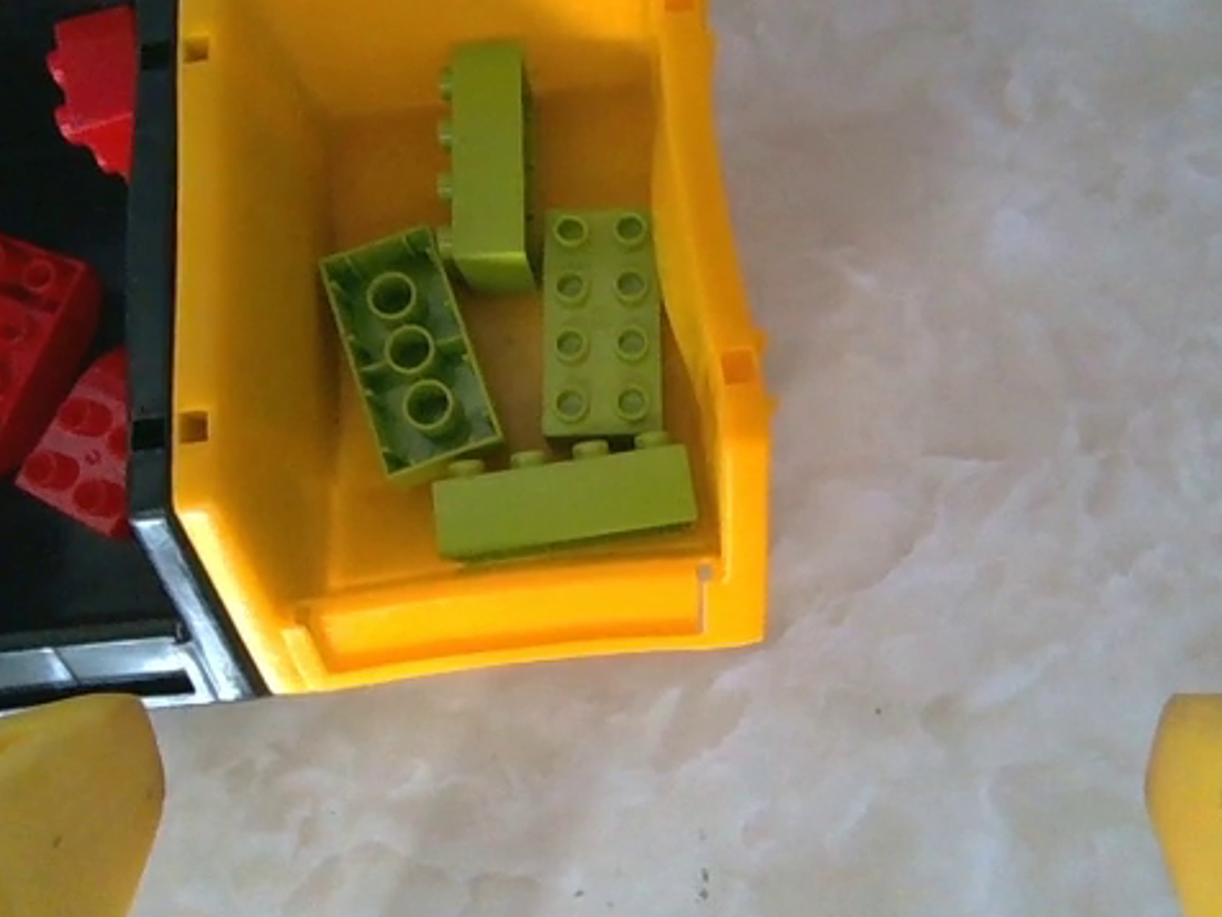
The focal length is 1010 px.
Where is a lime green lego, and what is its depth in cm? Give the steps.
Location: (419, 378)
Edge pixels: (355, 375), (467, 338)
Size in the image = sqrt((467 - 355)^2 + (375 - 338)^2) = 118 px
Actual size: about 3.1 cm
Depth = focal length * actual size / size in the image = 1010 * 3.1 / 118 = 26.5 cm
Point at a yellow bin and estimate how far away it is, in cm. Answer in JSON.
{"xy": [322, 19], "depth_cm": 25.9}
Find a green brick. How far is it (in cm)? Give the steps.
Location: (602, 291)
Edge pixels: (602, 211), (602, 435)
Size in the image = 435 - 211 = 224 px
Actual size: about 6.2 cm
Depth = focal length * actual size / size in the image = 1010 * 6.2 / 224 = 28.0 cm
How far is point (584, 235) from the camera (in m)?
0.272
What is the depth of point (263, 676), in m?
0.237
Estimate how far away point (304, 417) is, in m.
0.253
